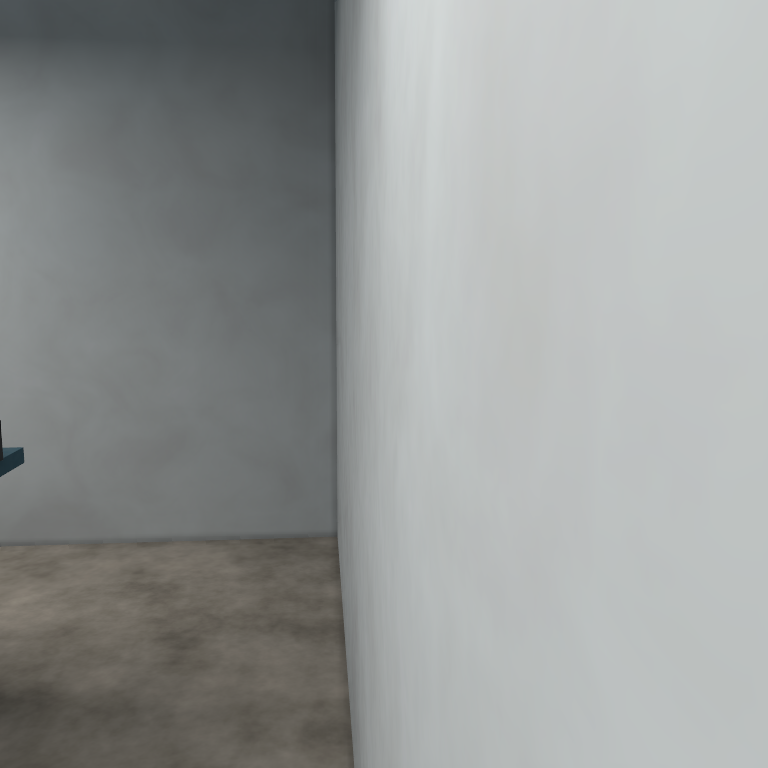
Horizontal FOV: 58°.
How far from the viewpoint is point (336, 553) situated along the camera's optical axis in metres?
3.247

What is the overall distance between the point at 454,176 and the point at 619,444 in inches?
10.27

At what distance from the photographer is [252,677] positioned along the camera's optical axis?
2213 millimetres

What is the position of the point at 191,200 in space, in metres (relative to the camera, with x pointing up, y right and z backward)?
(0.849, -0.890, -3.177)

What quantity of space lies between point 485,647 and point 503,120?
0.247 metres

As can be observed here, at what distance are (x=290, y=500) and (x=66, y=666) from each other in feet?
4.377

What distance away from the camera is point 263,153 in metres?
3.177

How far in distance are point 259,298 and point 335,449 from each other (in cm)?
82.3

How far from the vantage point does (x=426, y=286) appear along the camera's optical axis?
513mm

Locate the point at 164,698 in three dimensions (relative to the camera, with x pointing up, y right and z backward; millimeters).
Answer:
(-961, -671, -2098)

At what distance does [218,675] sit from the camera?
7.295ft

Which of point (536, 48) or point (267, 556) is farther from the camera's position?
point (267, 556)

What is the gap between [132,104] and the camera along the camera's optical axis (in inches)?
121.88

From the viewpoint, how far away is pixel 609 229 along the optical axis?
0.620ft

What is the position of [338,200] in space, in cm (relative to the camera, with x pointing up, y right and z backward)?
(74.2, -18.4, -277.8)

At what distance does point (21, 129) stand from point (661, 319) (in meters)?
3.542

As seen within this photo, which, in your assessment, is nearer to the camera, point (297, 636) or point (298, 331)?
point (297, 636)

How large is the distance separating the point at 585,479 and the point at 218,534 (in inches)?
133.71

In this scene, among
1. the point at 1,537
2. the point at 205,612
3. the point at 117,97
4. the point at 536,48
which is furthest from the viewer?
the point at 1,537

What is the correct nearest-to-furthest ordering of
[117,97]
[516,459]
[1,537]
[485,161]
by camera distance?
[516,459] → [485,161] → [117,97] → [1,537]

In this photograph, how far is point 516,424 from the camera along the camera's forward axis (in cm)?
28.1

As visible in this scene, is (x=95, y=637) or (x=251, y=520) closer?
(x=95, y=637)

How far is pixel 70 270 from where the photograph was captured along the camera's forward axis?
317.0 centimetres
